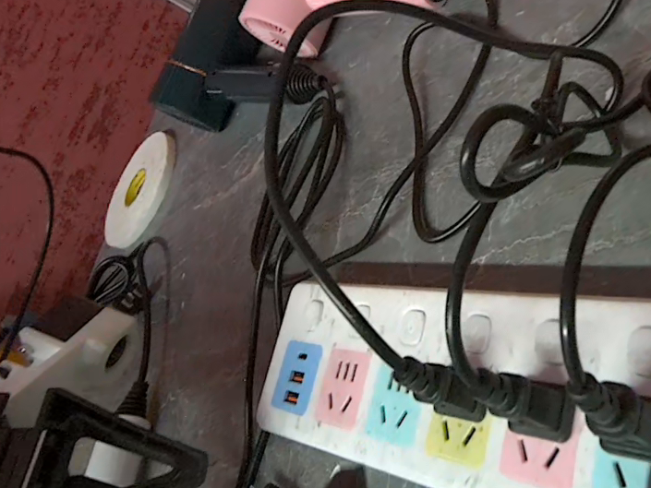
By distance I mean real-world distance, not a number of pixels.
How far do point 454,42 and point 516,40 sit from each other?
5.7 centimetres

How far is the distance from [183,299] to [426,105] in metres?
0.291

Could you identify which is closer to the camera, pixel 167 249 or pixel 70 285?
pixel 167 249

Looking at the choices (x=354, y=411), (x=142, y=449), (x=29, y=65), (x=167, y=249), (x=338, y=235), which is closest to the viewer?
(x=354, y=411)

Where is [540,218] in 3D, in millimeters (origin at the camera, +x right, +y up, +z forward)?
(107, 11, 298)

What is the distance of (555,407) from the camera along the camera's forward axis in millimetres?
222

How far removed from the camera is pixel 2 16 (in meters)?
0.824

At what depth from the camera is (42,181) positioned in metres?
0.847

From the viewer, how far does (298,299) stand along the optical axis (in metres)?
0.394

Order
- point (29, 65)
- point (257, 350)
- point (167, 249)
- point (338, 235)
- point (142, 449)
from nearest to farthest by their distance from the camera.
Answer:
point (142, 449) < point (338, 235) < point (257, 350) < point (167, 249) < point (29, 65)

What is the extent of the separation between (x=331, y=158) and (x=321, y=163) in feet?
0.033

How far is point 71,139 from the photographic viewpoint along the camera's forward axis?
0.862 m

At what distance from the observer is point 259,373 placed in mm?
464

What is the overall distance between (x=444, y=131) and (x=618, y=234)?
138mm

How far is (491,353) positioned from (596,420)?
82 mm

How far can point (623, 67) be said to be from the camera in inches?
10.95

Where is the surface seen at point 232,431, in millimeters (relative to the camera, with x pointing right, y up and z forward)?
(-53, -112, 466)

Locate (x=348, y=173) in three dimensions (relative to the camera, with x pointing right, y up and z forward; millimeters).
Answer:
(19, 47, 452)

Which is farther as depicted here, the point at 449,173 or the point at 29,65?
the point at 29,65

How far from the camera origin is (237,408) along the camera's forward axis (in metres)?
0.471

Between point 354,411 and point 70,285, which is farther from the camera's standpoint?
point 70,285

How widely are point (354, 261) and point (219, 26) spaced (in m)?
0.315

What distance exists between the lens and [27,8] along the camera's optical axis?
0.836 meters
